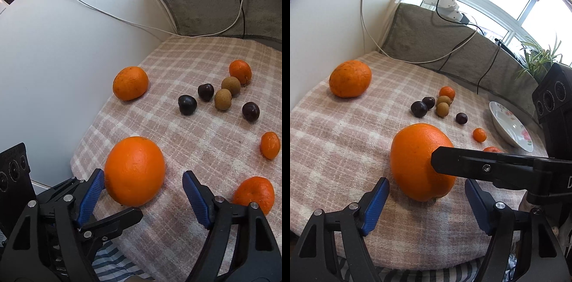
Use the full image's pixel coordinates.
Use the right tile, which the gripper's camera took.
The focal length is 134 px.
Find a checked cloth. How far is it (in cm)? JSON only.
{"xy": [333, 141], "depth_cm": 12.6}
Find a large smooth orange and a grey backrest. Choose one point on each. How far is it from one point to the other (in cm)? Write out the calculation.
Large smooth orange: pixel (413, 160), depth ≈ 10.0 cm
Grey backrest: pixel (430, 39), depth ≈ 31.7 cm
Gap across the image ≈ 33.6 cm
Depth gap = 31.7 − 10.0 = 21.7 cm
Straight-line distance = √(gap across the image² + depth gap²) = √(33.6² + 21.7²) = 40.0 cm
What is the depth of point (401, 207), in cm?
12.0
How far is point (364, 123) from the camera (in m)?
0.16
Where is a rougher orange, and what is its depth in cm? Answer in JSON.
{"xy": [350, 78], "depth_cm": 14.8}
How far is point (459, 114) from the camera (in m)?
0.25
